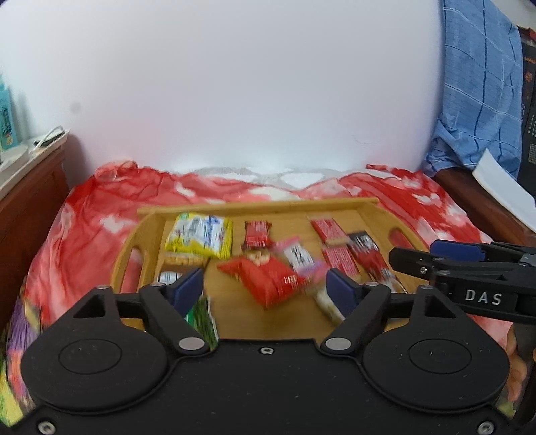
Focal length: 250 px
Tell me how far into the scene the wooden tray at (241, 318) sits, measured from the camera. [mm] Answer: 229 mm, roughly.
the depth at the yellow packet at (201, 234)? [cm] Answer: Maybe 29.9 cm.
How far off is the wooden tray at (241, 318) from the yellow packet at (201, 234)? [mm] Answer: The distance is about 117 mm.
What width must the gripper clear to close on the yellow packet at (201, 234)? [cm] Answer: Probably around 7.7 cm.
